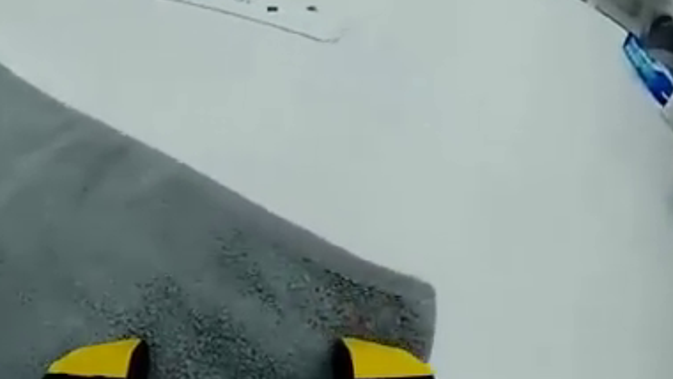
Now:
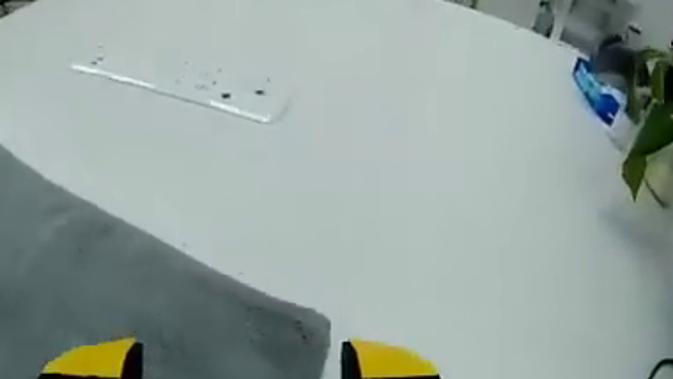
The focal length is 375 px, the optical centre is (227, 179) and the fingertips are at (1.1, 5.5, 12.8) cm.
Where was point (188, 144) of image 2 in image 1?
[228, 57]
